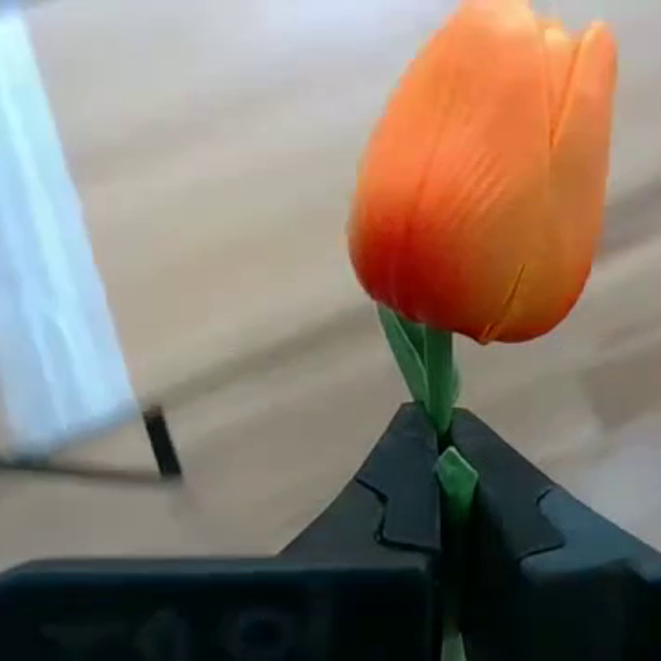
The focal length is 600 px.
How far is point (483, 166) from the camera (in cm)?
7.9
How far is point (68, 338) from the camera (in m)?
0.206
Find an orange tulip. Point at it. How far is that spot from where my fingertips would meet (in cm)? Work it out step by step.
Where the fingertips would meet: at (444, 439), depth ≈ 11.0 cm
Orange tulip: at (481, 169), depth ≈ 7.9 cm
Ahead = object depth - fingertip depth = 7.9 - 11.0 = -3.1 cm
Right of the fingertips ≈ 0.2 cm
Down from the fingertips ≈ -4.1 cm
Straight-line distance = √(ahead² + right² + down²) = √((-3.1)² + 0.2² + (-4.1)²) = 5.1 cm
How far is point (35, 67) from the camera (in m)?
0.241
